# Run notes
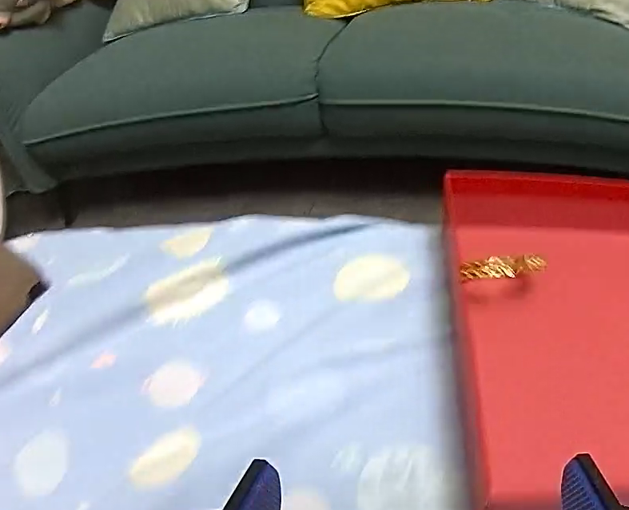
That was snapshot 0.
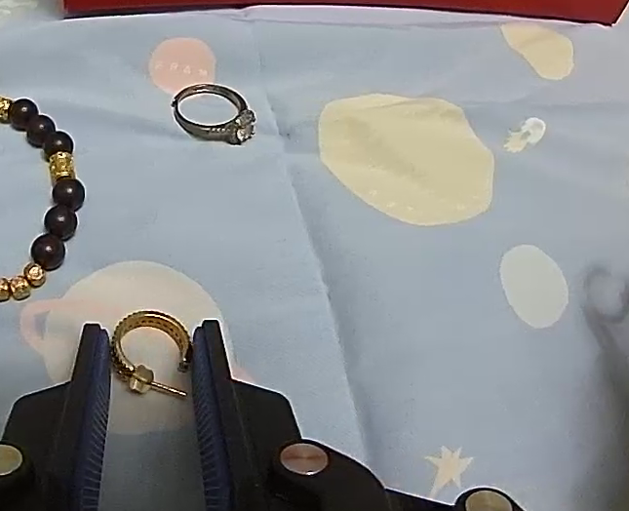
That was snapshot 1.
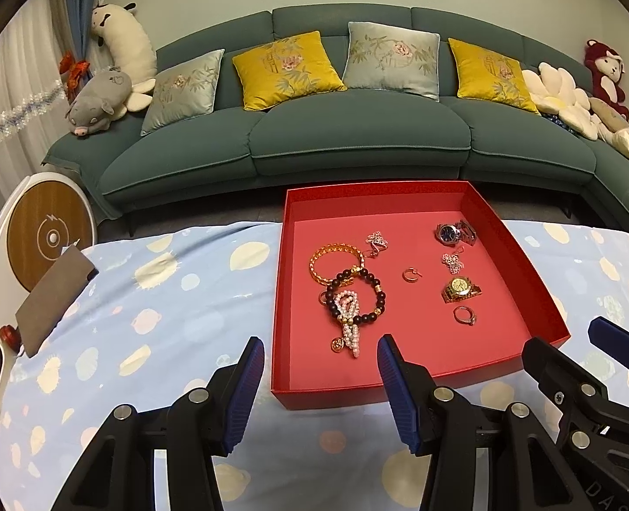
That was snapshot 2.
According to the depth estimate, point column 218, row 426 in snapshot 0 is 26.1 cm from the camera.
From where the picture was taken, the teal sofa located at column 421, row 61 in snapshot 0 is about 79.2 cm away.
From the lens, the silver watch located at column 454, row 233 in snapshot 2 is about 28.4 cm away.
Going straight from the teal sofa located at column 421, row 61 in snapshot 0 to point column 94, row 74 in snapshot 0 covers 68.8 cm.
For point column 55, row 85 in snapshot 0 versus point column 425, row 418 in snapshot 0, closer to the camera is point column 425, row 418 in snapshot 0.
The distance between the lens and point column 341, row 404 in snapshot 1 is 13.0 cm.
